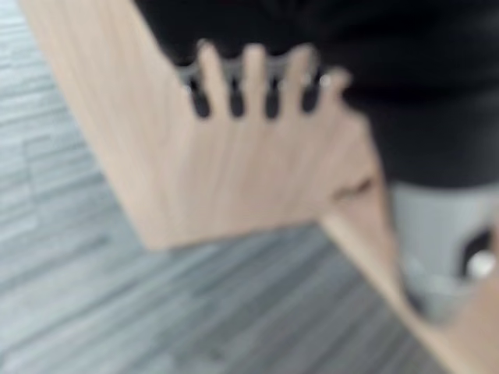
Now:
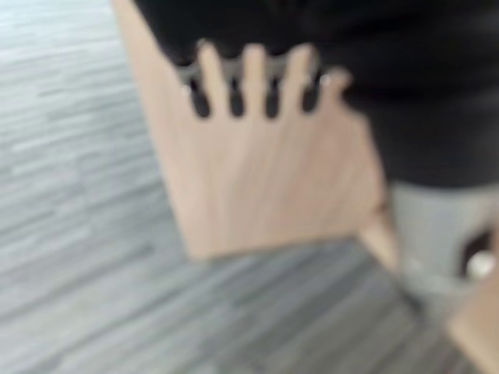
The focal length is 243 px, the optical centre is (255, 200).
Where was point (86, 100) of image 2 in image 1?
[36, 78]
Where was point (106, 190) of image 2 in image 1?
[55, 178]
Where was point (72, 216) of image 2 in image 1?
[17, 206]
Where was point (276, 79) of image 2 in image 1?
on the gripper
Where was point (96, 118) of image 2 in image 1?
[46, 98]
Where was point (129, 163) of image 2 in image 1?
[82, 148]
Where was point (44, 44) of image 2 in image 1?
out of view
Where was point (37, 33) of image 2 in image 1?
out of view
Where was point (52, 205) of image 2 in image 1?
out of view
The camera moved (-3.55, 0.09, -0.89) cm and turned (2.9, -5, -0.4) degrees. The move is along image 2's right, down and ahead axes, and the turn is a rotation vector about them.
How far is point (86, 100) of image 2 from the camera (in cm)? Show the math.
Match in image 1: (36, 78)
Lens distortion: small
Corrected for the turn = (36, 78) rotated by (-2.9, 5, 0.4) degrees = (77, 99)
Parallax in x = 77 - 86 = -9 px, too small to triangulate
Estimated depth ≈ 84.3 cm
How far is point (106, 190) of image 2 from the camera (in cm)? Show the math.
Match in image 1: (55, 178)
Lens distortion: small
Corrected for the turn = (55, 178) rotated by (-2.9, 5, 0.4) degrees = (89, 190)
Parallax in x = 89 - 106 = -17 px
Pixels from centre = 89 - 255 = -166 px
Depth = (focal length × move right - pixels from centre × move ahead) / parallax = (243 × (-3.55) - (-166) × (-0.89)) / (-17) = (-862.65 - 147.74) / (-17) = -1010.39 / (-17) = 59.4 cm
